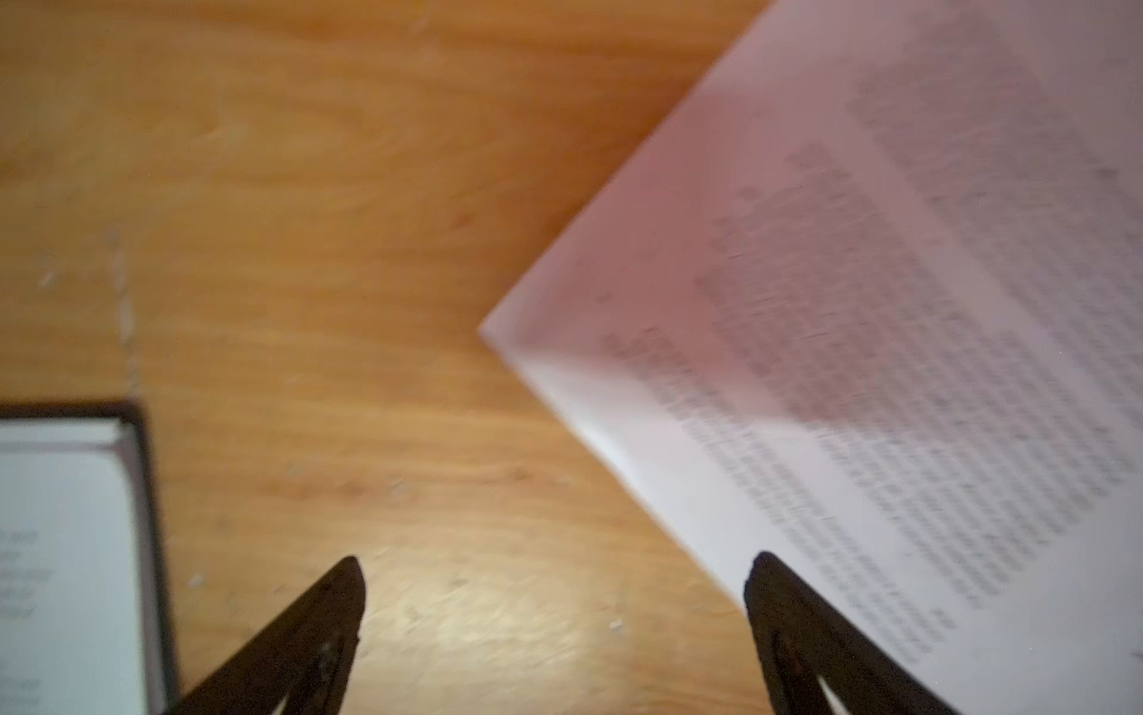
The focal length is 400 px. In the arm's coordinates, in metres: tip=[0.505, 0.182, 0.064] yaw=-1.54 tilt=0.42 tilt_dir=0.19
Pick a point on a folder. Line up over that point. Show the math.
Folder: pixel (143, 494)
Spot straight below the gripper: (564, 496)
Error right in the image ≈ -0.151 m
Error up in the image ≈ 0.000 m
Image right, in the arm's axes = (cos(yaw), sin(yaw)) = (cos(-1.54), sin(-1.54)) = (0.031, -1.000)
Image up, in the arm's axes = (-sin(yaw), cos(yaw)) = (1.000, 0.031)
Move = error right * image right + error up * image up = -0.151 * (0.031, -1.000) + 0.000 * (1.000, 0.031) = (-0.005, 0.151) m
New position = tip + move = (0.505, 0.182) + (-0.005, 0.151) = (0.500, 0.333) m
Distance to move = sqrt((-0.005)^2 + 0.151^2) = 0.151 m
Lined up to begin with (within 0.02 m)? 0.151 >= 0.02, so no
